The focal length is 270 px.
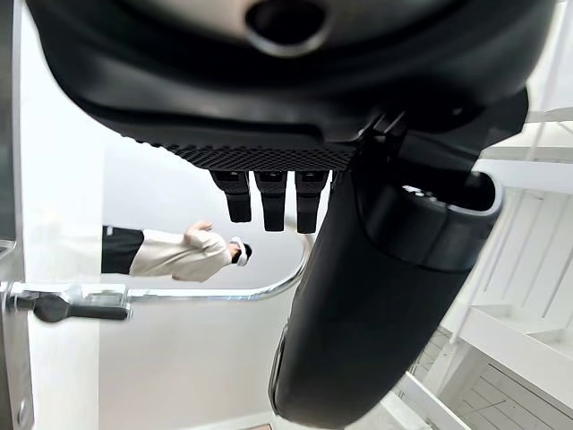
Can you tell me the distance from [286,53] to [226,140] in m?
0.025

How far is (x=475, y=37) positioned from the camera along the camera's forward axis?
47 millimetres

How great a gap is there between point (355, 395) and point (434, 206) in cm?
6.4

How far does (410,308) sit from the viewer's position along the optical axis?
0.070 m

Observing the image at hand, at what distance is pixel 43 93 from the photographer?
0.196 meters

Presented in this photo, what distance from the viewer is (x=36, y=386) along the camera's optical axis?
0.218 m

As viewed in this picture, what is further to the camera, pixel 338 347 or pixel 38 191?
pixel 38 191

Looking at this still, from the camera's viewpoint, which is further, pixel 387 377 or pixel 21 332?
pixel 21 332

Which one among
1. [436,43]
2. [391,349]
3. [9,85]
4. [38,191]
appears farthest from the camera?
[38,191]

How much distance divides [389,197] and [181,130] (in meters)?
0.051

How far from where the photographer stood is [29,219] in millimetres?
197

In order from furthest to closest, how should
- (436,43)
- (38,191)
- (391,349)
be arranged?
(38,191)
(391,349)
(436,43)

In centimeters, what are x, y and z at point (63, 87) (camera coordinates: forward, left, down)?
(5.8, 5.1, -3.0)

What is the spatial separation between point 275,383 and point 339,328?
0.166ft

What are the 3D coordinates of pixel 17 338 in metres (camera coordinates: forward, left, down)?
(0.176, 0.186, 0.074)

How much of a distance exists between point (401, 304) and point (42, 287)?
251 millimetres

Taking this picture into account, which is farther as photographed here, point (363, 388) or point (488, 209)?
point (363, 388)

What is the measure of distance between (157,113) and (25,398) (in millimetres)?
246

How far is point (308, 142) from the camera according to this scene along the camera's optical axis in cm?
6.7

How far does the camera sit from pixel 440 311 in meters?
0.070

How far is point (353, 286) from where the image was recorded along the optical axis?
71mm

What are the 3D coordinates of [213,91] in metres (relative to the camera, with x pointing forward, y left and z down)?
(0.055, 0.017, -0.027)

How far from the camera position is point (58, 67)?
54mm
